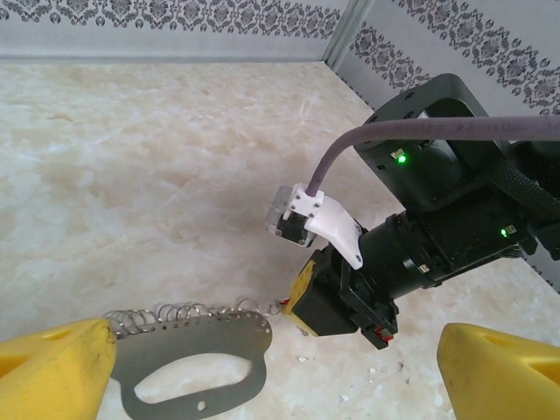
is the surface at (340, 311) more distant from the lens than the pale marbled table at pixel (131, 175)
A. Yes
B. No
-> B. No
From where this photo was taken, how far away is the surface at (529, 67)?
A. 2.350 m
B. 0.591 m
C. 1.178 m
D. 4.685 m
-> B. 0.591 m
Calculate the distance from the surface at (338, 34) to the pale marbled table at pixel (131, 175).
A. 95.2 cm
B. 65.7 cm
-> B. 65.7 cm
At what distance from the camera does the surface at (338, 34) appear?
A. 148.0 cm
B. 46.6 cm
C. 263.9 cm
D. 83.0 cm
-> D. 83.0 cm
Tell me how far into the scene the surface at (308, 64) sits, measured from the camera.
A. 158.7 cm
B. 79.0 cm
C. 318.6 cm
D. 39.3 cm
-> B. 79.0 cm
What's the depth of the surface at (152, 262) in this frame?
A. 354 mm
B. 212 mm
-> A. 354 mm
